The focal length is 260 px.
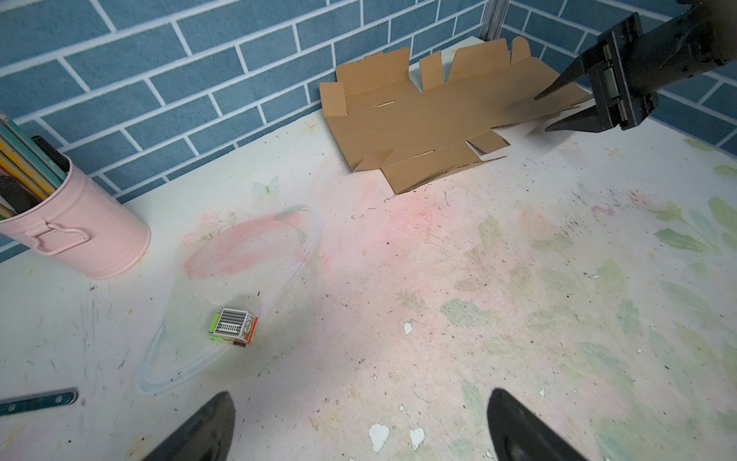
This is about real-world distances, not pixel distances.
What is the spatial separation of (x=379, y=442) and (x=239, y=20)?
0.515 meters

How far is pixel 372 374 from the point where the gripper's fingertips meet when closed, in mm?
190

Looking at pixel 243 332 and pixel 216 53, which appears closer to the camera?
pixel 243 332

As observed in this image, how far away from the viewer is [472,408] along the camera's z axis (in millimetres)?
250

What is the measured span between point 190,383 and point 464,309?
31.0 cm

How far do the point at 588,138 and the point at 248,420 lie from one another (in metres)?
0.609

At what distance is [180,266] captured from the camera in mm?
350

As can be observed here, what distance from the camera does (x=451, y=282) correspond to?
0.314 m

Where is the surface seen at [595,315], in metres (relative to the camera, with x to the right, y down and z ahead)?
(0.264, 0.066, 0.286)

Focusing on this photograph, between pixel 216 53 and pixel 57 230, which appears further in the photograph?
pixel 216 53

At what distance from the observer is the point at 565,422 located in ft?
0.789

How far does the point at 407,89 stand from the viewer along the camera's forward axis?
51.5cm

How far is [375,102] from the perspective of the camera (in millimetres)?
500

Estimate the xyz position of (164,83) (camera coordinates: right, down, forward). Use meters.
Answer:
(-0.267, -0.218, 0.357)

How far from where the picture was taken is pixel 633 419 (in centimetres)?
23.9

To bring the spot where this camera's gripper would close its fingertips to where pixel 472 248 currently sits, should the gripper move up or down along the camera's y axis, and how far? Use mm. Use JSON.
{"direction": "up", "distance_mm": 54}

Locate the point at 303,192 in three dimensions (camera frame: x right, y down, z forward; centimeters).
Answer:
(-8.7, -8.5, 40.1)

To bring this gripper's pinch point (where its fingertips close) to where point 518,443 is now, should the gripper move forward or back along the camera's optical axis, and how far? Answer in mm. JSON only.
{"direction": "back", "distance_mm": 21}

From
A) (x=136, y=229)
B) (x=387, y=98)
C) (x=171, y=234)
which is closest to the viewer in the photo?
(x=136, y=229)

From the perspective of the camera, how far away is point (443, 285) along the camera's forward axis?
1.029 feet

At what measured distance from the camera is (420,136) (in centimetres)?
44.8

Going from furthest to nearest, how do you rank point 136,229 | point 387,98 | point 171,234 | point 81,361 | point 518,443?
point 387,98, point 171,234, point 136,229, point 81,361, point 518,443

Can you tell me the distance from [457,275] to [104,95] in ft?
1.629

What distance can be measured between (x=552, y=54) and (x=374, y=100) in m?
0.422

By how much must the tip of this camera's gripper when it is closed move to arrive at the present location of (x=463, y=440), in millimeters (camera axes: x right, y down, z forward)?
(98, 111, 145)

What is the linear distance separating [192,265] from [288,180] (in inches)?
7.04

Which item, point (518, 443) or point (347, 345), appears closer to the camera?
point (518, 443)
